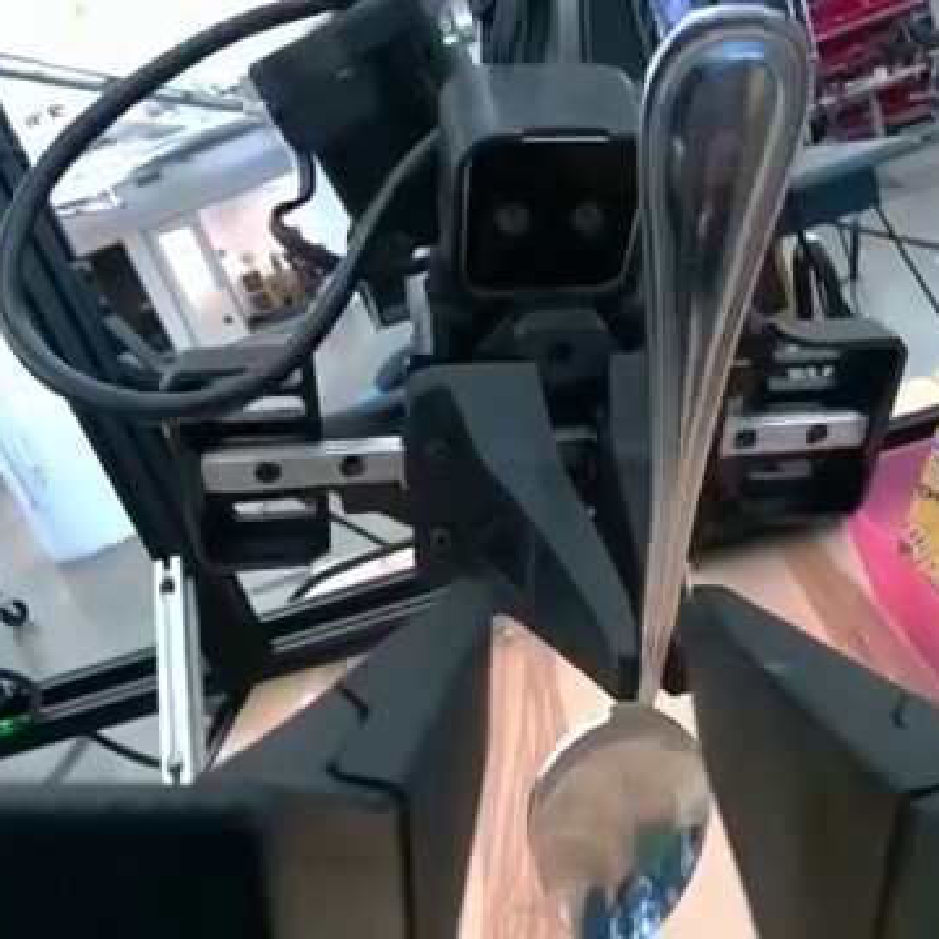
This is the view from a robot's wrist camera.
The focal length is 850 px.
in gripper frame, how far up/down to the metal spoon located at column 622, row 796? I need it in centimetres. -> Move the gripper 5.2cm down.
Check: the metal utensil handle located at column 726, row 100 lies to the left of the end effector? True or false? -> False
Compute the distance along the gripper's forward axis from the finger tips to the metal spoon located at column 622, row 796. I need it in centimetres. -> I'd say 2.7cm.
